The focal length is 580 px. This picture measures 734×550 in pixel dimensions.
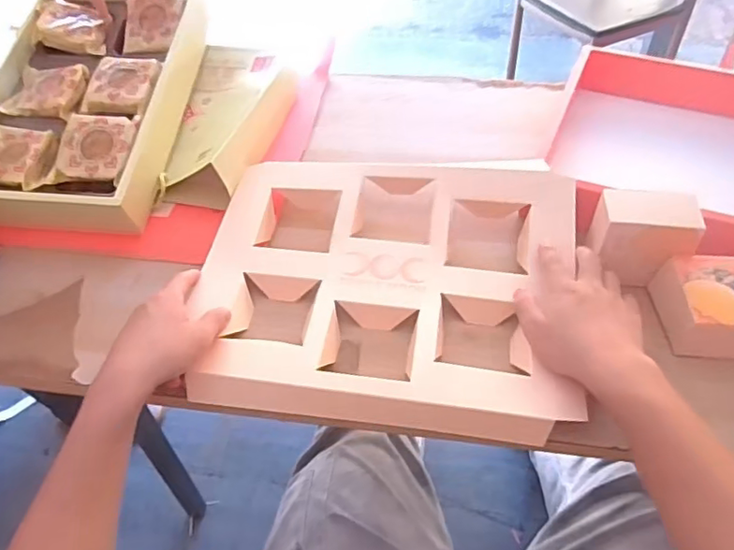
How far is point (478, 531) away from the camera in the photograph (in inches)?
44.96

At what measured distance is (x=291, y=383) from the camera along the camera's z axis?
540mm

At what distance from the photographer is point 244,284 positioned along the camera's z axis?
2.033 feet

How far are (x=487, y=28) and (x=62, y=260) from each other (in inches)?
91.91

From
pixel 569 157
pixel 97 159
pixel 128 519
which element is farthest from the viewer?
pixel 128 519

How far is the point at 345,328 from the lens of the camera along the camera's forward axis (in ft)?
1.944

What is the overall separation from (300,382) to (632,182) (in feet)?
2.227

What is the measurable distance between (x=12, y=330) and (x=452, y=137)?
1.905 feet

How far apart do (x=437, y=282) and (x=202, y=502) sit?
82.0 cm

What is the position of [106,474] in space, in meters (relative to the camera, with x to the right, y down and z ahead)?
(-0.210, 0.161, 0.458)

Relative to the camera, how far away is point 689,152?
884 millimetres

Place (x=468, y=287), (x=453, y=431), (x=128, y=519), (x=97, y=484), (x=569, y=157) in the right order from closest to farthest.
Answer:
(x=97, y=484)
(x=453, y=431)
(x=468, y=287)
(x=569, y=157)
(x=128, y=519)

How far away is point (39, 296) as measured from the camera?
0.628 m

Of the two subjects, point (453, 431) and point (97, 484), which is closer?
point (97, 484)

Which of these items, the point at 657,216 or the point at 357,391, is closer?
the point at 357,391

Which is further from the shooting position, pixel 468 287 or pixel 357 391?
pixel 468 287

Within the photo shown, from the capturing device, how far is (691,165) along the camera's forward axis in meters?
0.887

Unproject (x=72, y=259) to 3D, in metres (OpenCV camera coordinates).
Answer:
(-0.334, -0.017, 0.645)

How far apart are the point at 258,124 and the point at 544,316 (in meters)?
0.431

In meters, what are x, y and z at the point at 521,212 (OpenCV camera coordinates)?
(0.169, -0.068, 0.646)

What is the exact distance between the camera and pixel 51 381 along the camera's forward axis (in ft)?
1.836

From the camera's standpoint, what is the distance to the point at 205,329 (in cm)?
52.8

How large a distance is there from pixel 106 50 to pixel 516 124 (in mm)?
558
